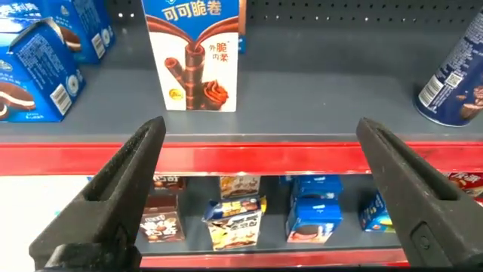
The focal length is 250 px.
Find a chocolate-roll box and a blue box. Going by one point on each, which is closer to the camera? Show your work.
Chocolate-roll box: at (193, 26), depth ≈ 21.3 cm
Blue box: at (42, 82), depth ≈ 23.8 cm
Comparison: 21.3 < 23.8
Closer: chocolate-roll box
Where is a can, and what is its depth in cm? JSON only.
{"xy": [448, 101], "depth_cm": 24.8}
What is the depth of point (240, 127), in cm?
26.2
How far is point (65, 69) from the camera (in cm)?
26.8
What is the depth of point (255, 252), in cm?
55.5
